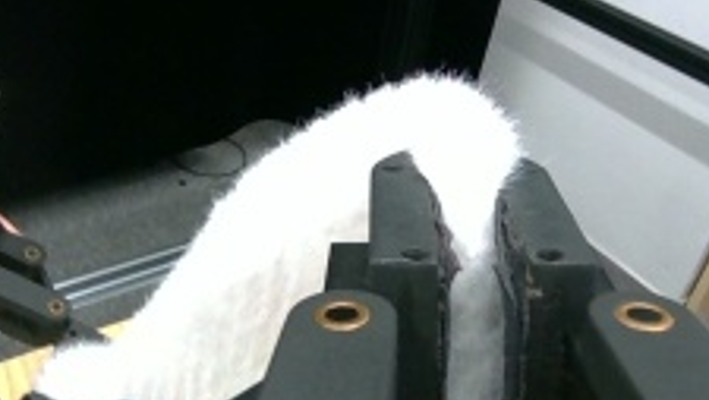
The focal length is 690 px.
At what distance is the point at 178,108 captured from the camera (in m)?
1.638

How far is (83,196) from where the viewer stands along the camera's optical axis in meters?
1.683

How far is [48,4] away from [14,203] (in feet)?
1.565

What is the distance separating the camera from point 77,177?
1598 mm

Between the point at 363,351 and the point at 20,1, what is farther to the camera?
the point at 20,1

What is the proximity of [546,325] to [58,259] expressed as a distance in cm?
157.0

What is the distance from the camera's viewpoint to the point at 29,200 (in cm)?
156.4

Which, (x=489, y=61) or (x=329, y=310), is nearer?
(x=329, y=310)

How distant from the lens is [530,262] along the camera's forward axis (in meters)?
0.078

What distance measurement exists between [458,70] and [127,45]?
714 millimetres

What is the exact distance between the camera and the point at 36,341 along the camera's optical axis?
240mm

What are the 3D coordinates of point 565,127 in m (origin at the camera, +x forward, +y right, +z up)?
(1.582, 0.500, 0.172)

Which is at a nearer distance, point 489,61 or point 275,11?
point 275,11

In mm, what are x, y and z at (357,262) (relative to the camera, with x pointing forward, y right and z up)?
(90, 1, -8)

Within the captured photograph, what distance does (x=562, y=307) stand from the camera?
0.079 m

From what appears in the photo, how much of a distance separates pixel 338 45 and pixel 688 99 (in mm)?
864

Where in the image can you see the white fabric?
[269,259]

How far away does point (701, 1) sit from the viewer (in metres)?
1.227
